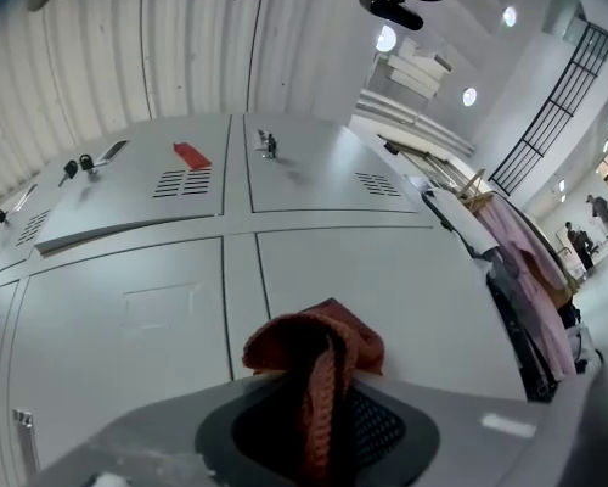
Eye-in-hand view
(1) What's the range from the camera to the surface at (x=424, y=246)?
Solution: 22.0 centimeters
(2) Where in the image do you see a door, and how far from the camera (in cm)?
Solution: (x=411, y=281), 17.5 centimeters
